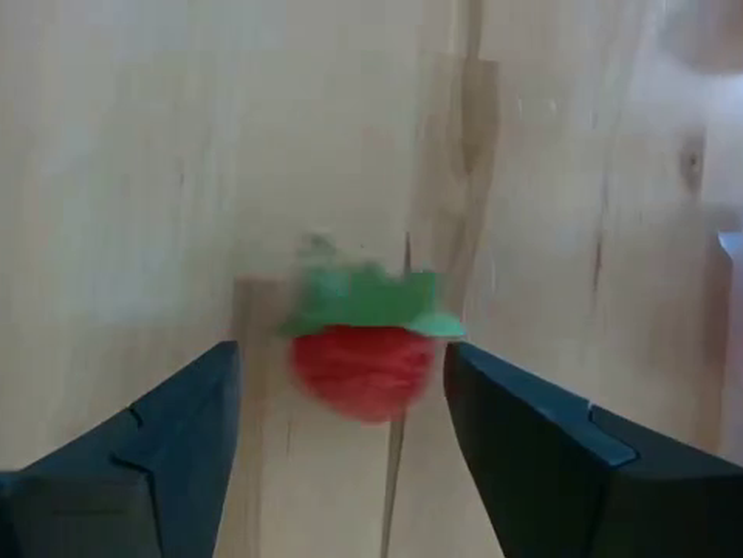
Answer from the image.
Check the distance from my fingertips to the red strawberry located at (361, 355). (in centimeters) 1.0
